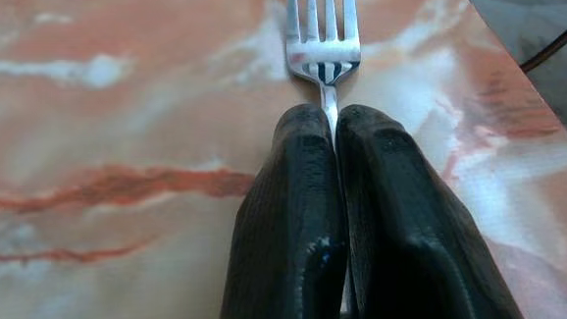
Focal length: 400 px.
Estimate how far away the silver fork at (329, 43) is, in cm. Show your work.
Actual size ≈ 2.3 cm
Opposite edges: (286, 43), (358, 43)
Size in the image = 358 − 286 = 72 px
Depth = focal length × actual size ÷ size in the image = 400 × 2.3 ÷ 72 = 12.8 cm
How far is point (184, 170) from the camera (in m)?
0.11
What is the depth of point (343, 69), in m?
0.12
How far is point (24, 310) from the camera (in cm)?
8.8
